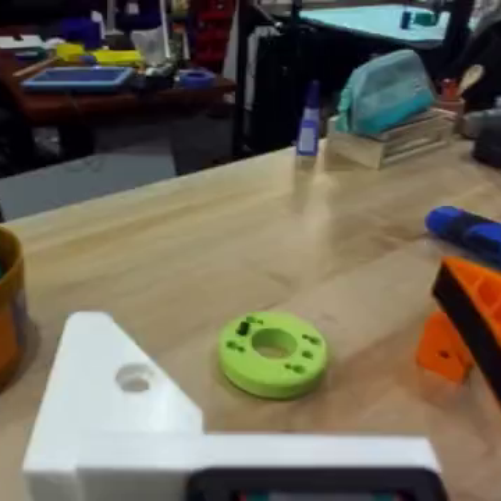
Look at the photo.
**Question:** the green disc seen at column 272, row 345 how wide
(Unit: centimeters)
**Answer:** 8.6 centimeters.

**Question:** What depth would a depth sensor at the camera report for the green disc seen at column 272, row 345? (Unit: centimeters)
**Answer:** 44.1 centimeters.

